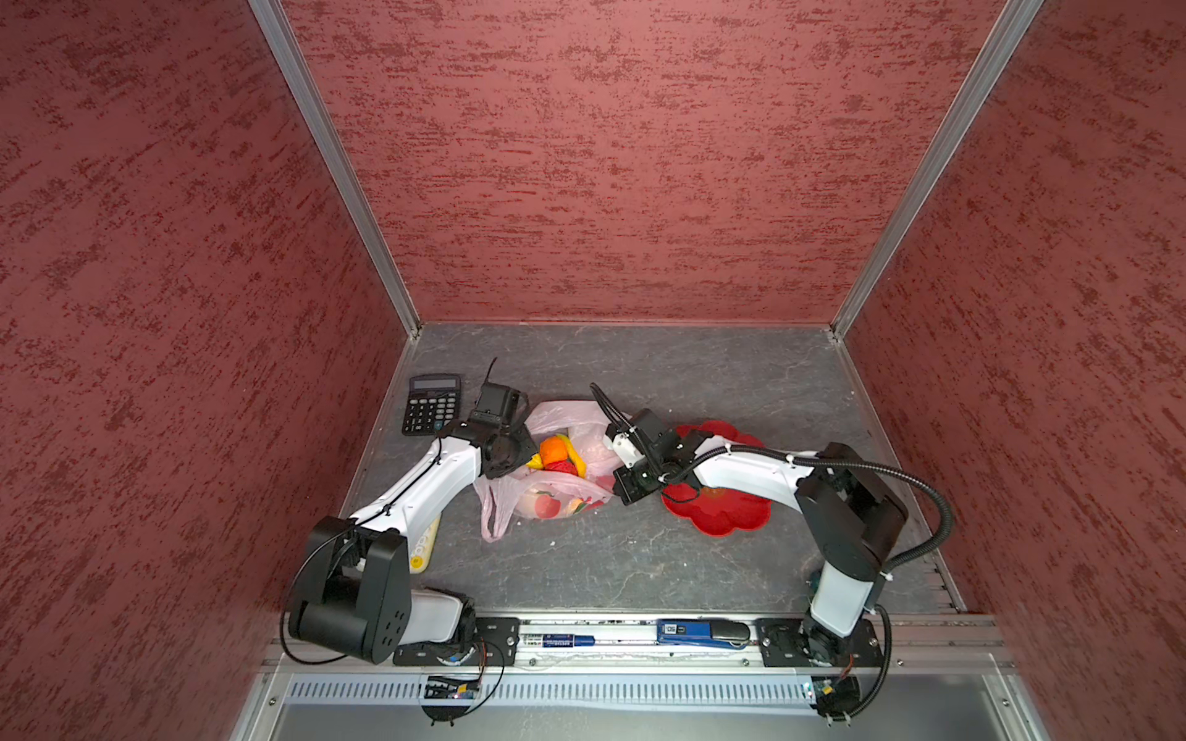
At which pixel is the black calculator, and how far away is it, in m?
(433, 402), 1.042 m
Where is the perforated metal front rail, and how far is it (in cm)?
(498, 690), 71.5 cm
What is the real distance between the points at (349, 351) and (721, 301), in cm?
91.5
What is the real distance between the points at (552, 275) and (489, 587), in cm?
72.0
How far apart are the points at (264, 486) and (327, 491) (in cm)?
18.3
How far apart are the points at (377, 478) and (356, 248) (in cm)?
51.5
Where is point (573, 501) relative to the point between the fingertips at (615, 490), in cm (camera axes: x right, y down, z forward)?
-8.3, 1.6, -1.8
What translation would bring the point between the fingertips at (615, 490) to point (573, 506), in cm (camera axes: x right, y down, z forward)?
-8.3, 2.8, -1.2
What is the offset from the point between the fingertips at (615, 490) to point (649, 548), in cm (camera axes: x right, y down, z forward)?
6.5, 10.1, -3.6
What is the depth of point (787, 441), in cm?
101.7
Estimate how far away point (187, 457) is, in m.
0.599
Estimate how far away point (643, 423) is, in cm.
72.9
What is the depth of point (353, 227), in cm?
99.4
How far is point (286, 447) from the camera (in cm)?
78.2
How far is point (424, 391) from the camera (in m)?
1.059
